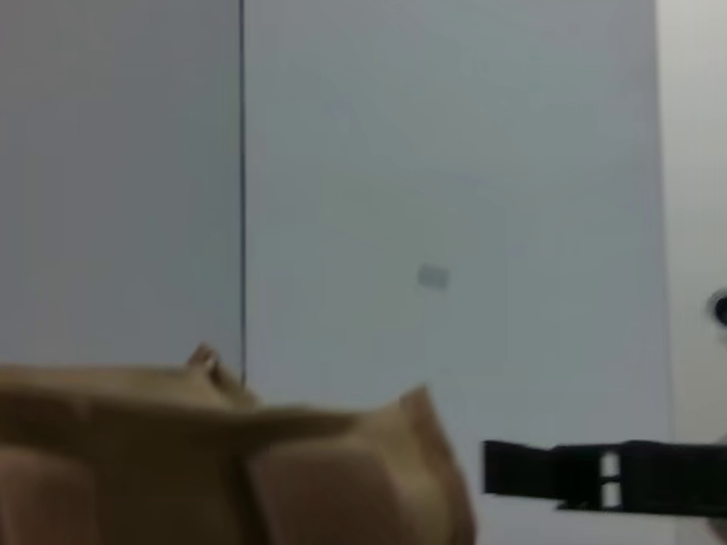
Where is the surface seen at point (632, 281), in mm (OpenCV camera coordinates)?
(235, 7, 886)

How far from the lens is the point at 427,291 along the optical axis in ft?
3.126

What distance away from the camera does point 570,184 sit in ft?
2.962

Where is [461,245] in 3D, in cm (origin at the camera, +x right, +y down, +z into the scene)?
(9.3, -2.5, 93.9)

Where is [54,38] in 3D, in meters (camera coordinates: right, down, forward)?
(-0.235, -0.179, 0.738)

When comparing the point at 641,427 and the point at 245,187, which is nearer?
the point at 641,427

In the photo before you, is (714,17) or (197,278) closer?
(197,278)

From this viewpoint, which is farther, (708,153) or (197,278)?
(708,153)

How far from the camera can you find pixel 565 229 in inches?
35.62

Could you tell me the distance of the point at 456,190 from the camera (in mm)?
939

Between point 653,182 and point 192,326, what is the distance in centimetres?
43.5

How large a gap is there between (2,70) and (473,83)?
43.4cm

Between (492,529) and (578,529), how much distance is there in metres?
0.079

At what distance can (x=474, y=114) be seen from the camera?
0.931 m

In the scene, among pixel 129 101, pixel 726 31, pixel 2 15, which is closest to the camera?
pixel 2 15

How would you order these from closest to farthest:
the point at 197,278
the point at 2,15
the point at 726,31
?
the point at 2,15
the point at 197,278
the point at 726,31

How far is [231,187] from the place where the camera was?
98.6 cm

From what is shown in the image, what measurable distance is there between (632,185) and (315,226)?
305mm

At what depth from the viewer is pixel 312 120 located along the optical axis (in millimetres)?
988

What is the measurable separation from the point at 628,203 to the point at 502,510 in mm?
303

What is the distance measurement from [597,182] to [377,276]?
0.741ft

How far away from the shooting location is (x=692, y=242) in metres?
1.386

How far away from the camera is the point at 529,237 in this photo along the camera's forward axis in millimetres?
916
